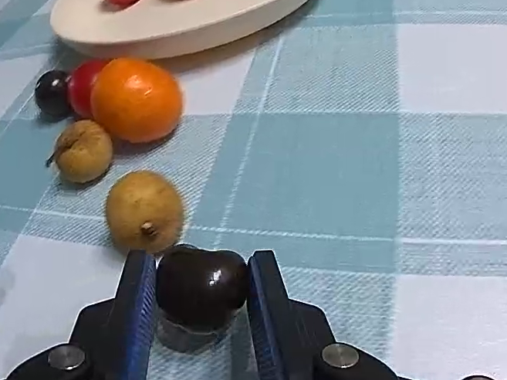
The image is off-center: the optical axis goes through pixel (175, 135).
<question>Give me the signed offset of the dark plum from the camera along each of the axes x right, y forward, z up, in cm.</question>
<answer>0.1, 11.9, -3.4</answer>
